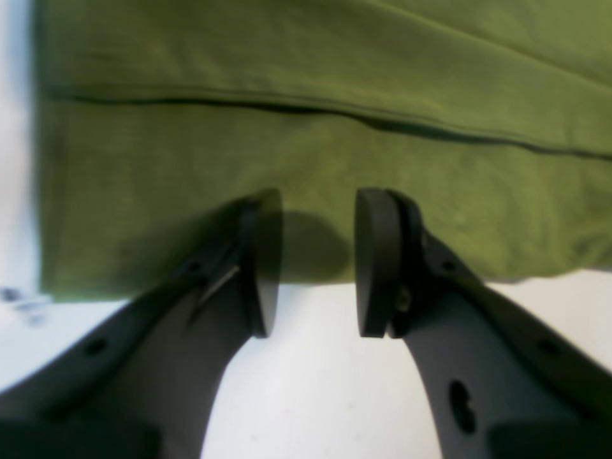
[request] Is point (458,124) at a shallower depth than point (132,220)?
[reply] no
[request] Which is closer to the camera if you compare point (52,410) and point (518,280)? Answer in a sentence.
[reply] Checking point (52,410) against point (518,280), the one with less depth is point (52,410).
[request] Find which of point (15,101) and point (414,159) lies farther from the camera. Answer in a sentence.
[reply] Of point (15,101) and point (414,159), the one with the larger depth is point (414,159).
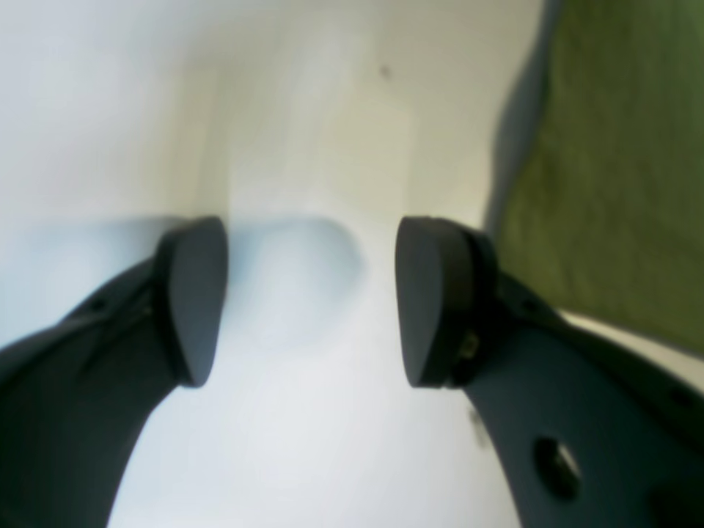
[request] Is point (699,307) at a shallower depth than point (109,92)?
[reply] no
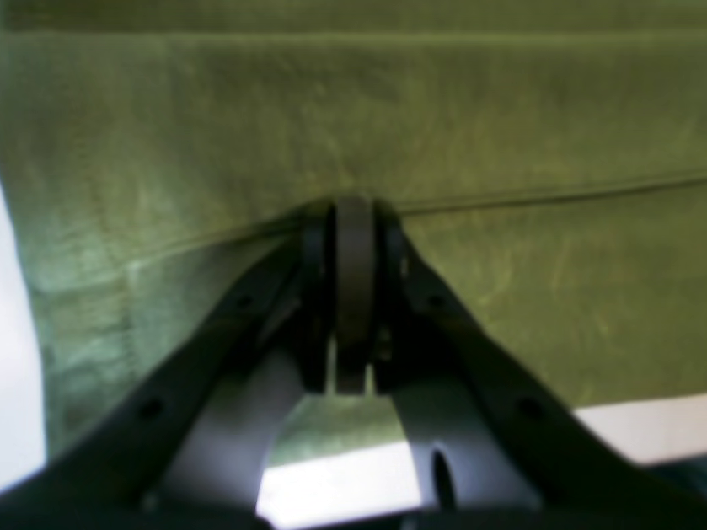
[request] Is point (287,99) at a shallower depth than point (523,180)?
[reply] yes
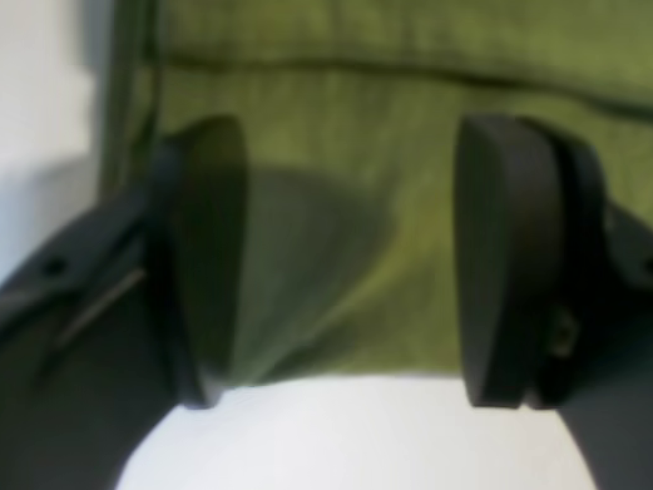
[request] Is point (646,394) at a shallower depth than point (257,308)?
[reply] yes
